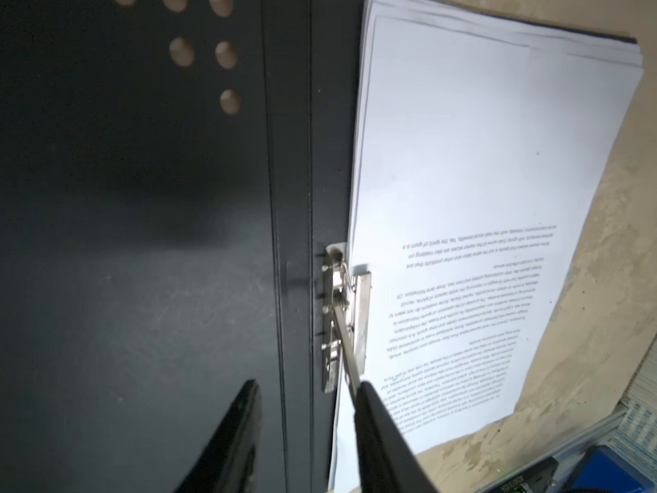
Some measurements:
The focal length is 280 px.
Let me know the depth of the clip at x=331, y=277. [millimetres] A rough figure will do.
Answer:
155
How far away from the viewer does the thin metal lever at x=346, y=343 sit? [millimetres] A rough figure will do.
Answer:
165
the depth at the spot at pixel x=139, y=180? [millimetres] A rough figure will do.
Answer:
103
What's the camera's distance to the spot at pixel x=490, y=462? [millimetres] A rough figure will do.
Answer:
361
